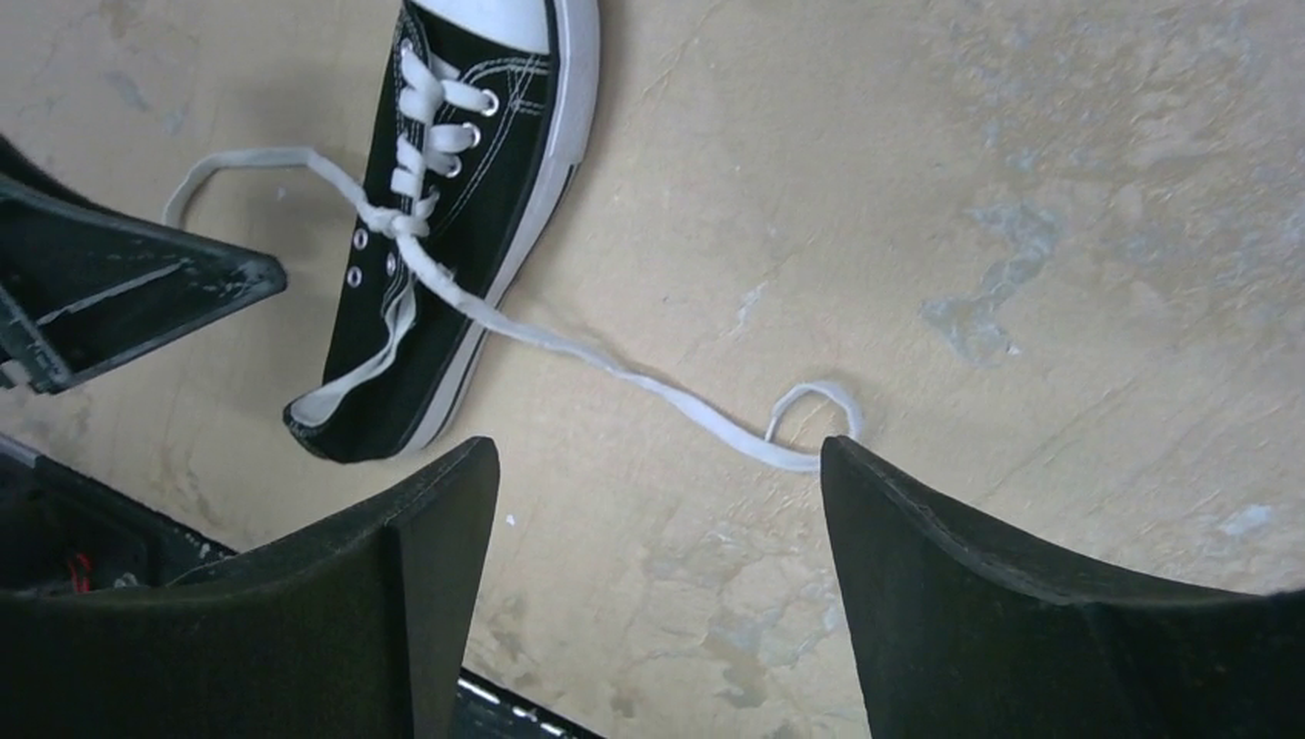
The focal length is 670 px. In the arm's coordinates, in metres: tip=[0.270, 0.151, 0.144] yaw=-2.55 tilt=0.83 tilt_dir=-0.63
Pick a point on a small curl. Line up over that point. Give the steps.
Small curl: at (814, 408)
Going straight down, the gripper lands at: (777, 375)
Error right in the picture ≈ 0.015 m
Error up in the picture ≈ -0.013 m
Picture right, in the arm's axes = (cos(yaw), sin(yaw)) = (cos(-2.55), sin(-2.55)) = (-0.830, -0.558)
Picture up, in the arm's axes = (-sin(yaw), cos(yaw)) = (0.558, -0.830)
Move = error right × picture right + error up × picture up = 0.015 × (-0.830, -0.558) + (-0.013) × (0.558, -0.830) = (-0.020, 0.002) m
Goal = tip + move = (0.270, 0.151) + (-0.020, 0.002) = (0.250, 0.153) m
Length of the move = √((-0.020)² + 0.002²) = 0.02010 m
Lined up before moving (within 0.02 m)? 0.02010 ≥ 0.02, so no
